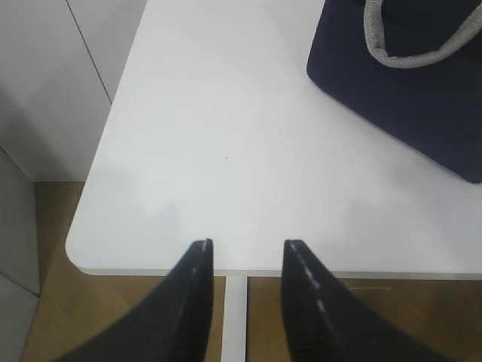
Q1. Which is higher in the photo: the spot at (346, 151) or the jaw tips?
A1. the spot at (346, 151)

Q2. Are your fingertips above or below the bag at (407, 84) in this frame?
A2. below

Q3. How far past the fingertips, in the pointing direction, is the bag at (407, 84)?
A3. about 23.4 cm

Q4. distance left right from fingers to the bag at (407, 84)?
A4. right: 14.1 cm

